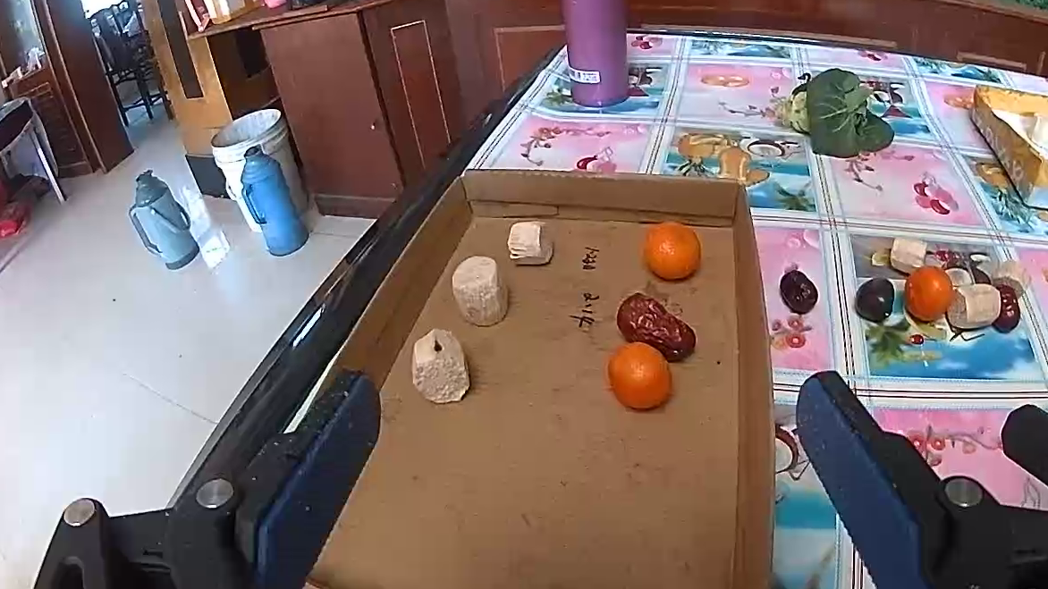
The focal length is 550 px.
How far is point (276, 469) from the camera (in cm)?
7.0
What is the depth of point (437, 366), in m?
0.262
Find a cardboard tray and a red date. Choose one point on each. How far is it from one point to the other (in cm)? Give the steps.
Cardboard tray: pixel (535, 519), depth ≈ 21.9 cm
Red date: pixel (644, 318), depth ≈ 28.6 cm
Gap across the image ≈ 9.7 cm
Depth gap = 28.6 - 21.9 = 6.7 cm
Distance = √(gap across the image² + depth gap²) = √(9.7² + 6.7²) = 11.8 cm
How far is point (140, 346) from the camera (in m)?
1.312
